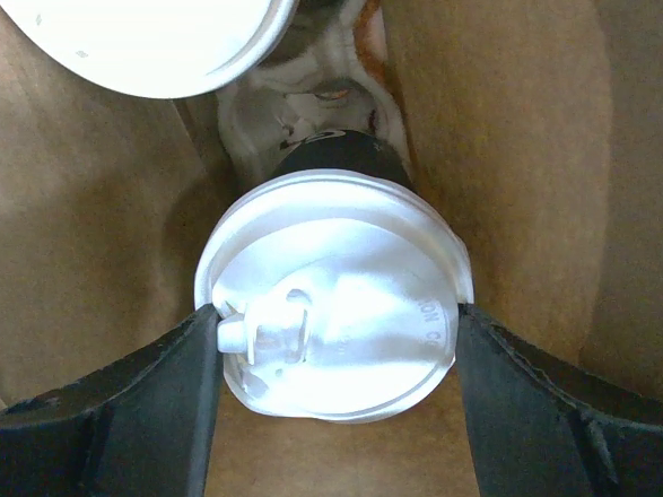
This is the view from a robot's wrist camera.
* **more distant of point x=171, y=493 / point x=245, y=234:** Point x=245, y=234.
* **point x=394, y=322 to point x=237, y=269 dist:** 4.5 cm.
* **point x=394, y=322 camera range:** 13.4 cm.
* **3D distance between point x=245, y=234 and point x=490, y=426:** 7.6 cm.
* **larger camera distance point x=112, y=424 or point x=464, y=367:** Point x=464, y=367.
